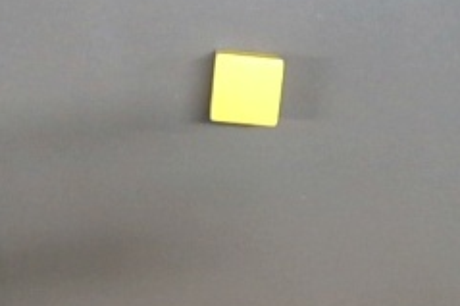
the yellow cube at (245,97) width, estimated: 5.2 centimeters
